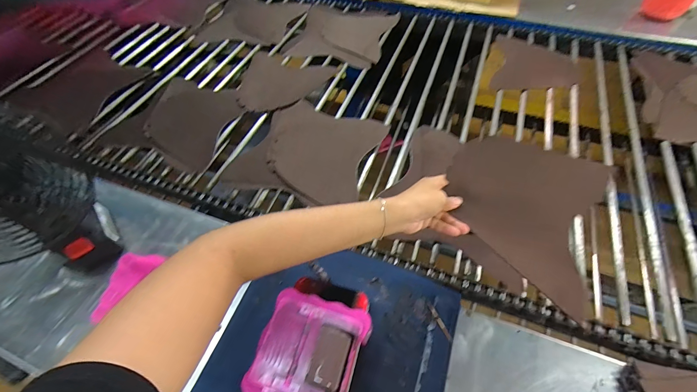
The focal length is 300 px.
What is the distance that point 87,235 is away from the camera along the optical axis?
1.543 feet

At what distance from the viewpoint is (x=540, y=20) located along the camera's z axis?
2.973ft

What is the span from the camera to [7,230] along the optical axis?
0.407m

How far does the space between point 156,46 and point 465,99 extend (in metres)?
0.916

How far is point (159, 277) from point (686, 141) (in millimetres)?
961

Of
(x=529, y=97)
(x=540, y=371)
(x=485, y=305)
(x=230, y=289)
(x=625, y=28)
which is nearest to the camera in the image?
(x=230, y=289)

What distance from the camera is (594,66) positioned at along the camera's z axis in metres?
0.787

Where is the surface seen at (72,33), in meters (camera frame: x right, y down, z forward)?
(-0.959, -0.566, 1.056)

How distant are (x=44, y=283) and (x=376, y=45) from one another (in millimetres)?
896

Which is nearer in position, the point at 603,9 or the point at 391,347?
the point at 391,347

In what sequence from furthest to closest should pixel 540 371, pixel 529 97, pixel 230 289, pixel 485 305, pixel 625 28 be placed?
pixel 625 28
pixel 529 97
pixel 485 305
pixel 540 371
pixel 230 289

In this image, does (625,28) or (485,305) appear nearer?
(485,305)

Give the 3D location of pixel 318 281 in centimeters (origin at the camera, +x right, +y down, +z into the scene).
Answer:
(-4.0, 11.3, 39.9)

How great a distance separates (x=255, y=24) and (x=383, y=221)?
2.907 ft

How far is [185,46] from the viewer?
938 millimetres

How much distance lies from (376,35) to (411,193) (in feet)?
2.268

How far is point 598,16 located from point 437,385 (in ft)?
3.675

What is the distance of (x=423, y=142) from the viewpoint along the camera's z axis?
0.664 metres

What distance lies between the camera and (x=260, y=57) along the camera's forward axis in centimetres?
86.9

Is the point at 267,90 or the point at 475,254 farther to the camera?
the point at 267,90

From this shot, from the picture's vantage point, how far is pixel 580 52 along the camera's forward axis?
82.5cm

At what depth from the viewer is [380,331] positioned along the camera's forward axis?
0.434m

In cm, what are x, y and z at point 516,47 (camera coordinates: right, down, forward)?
(47.1, -41.6, 85.0)
